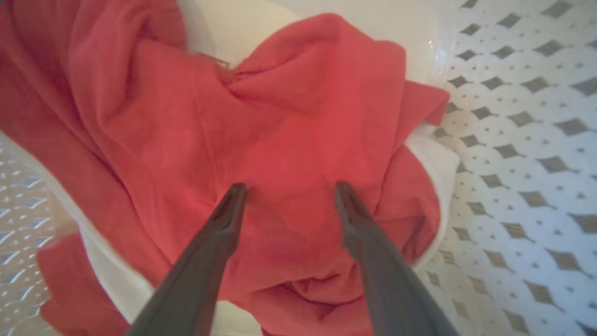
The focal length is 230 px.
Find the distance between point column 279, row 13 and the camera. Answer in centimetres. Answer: Roughly 12.4 cm.
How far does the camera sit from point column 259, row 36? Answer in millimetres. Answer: About 123 mm.
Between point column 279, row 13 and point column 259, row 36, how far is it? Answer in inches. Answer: It comes to 0.7 in.
